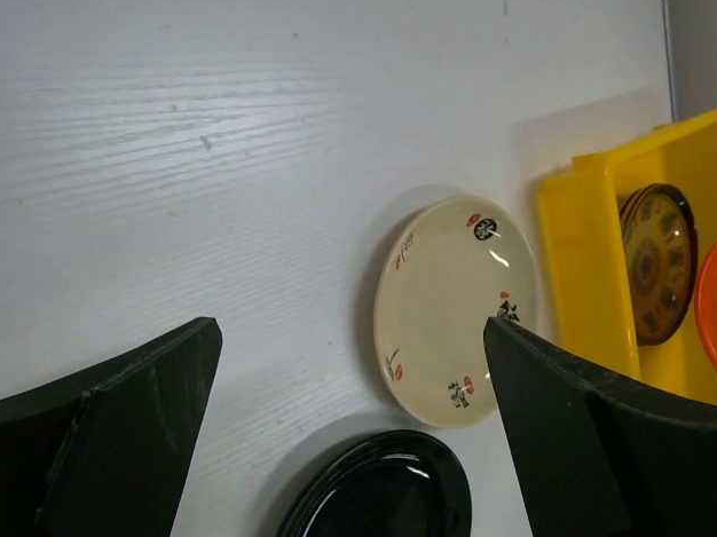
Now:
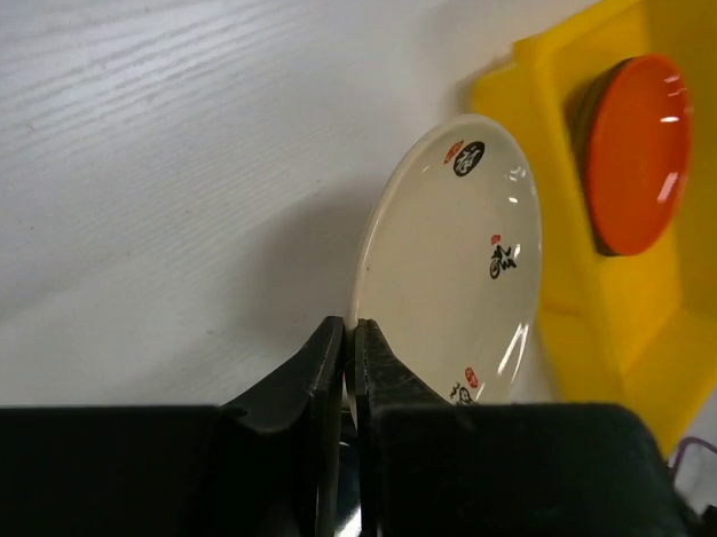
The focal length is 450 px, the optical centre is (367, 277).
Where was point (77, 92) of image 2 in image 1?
[285, 136]
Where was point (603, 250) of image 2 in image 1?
hidden
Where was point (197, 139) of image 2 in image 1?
[353, 185]
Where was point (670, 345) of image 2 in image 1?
hidden
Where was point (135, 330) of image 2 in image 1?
[280, 328]
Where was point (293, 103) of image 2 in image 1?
[419, 172]
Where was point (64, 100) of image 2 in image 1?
[276, 140]
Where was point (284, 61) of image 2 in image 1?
[418, 140]
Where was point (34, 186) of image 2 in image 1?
[242, 198]
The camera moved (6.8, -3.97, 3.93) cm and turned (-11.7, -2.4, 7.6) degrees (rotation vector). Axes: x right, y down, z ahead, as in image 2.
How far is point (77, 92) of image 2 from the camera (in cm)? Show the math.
Same point in image 1: (285, 136)
Lens distortion: small
Corrected for the turn = (285, 136) rotated by (11.7, 2.4, -7.6) degrees = (272, 41)
Parallax in x = 272 - 77 = 195 px
Pixels from centre = 272 - 367 = -95 px
Depth = (focal length × move right - pixels from centre × move ahead) / parallax = (450 × 6.8 - (-95) × 3.93) / 195 = (3060 - (-373.35)) / 195 = 3433.35 / 195 = 17.6 cm
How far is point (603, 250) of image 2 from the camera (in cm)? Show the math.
Same point in image 1: hidden, so can't triangulate
Depth by eye ≈ 35.4 cm
